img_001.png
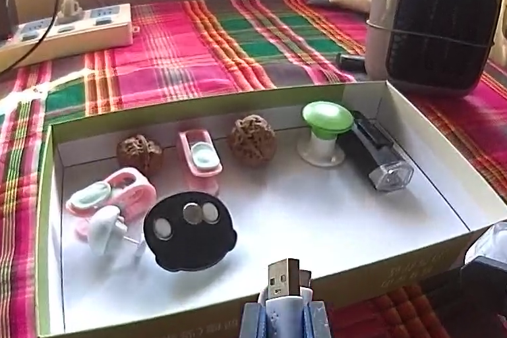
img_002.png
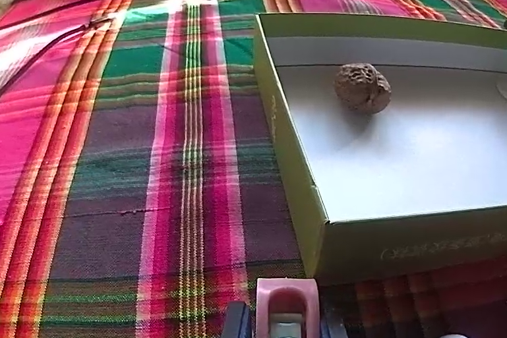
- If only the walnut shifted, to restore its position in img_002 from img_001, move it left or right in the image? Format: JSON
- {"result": "right"}
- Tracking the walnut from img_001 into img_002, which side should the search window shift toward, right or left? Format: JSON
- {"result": "right"}
